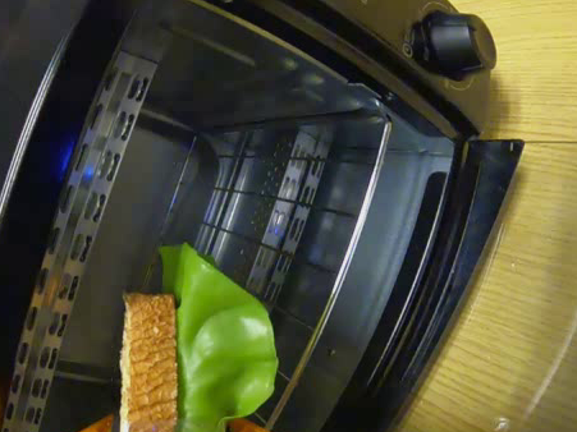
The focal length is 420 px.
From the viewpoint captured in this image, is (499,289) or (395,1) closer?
(395,1)

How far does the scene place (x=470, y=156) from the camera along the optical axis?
0.581 ft

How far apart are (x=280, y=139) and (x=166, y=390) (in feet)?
0.624

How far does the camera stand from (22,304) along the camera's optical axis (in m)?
0.088

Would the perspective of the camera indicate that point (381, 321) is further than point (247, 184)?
No

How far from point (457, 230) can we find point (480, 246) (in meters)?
0.013

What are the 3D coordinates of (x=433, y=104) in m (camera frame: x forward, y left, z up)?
(0.163, -0.063, 0.053)

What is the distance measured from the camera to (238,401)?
112 millimetres

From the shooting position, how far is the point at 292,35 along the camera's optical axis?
0.131 metres

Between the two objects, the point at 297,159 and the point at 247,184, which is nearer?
the point at 297,159

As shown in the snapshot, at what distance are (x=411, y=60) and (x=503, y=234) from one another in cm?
10.0

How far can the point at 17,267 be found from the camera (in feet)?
0.283

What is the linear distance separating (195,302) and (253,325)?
0.019 meters

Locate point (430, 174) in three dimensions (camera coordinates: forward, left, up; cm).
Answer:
(18.7, -6.7, 2.2)

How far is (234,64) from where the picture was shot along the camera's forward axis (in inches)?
6.52

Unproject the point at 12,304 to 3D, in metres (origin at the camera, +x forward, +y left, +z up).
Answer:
(0.086, 0.068, -0.025)

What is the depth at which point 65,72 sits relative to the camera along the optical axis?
87 millimetres

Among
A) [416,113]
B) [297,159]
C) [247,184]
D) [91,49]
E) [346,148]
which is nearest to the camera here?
[91,49]

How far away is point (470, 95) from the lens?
168 mm

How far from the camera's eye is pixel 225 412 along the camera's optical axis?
10.9 centimetres

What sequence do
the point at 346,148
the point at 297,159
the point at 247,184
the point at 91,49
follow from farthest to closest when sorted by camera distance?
the point at 247,184 → the point at 297,159 → the point at 346,148 → the point at 91,49

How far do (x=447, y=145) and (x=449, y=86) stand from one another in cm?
3.2

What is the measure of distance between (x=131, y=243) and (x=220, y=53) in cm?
19.2
